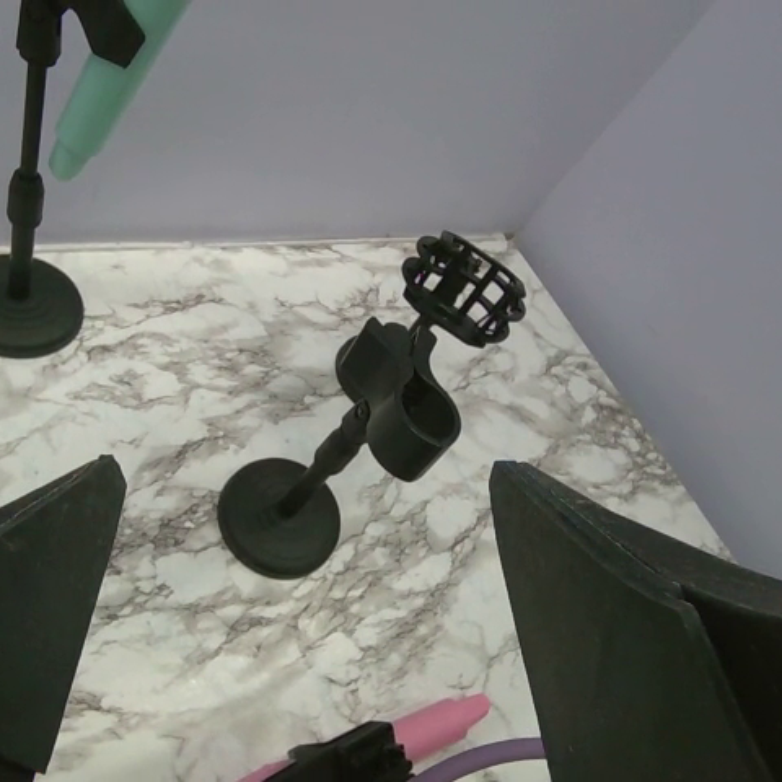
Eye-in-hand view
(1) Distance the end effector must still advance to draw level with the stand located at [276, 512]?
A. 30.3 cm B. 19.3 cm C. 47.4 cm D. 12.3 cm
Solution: B.
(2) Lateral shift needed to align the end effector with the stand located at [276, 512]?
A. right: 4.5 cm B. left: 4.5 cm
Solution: B.
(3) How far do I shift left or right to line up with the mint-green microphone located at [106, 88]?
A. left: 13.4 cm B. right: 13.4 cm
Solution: A.
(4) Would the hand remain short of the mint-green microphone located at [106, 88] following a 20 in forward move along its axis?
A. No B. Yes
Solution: A.
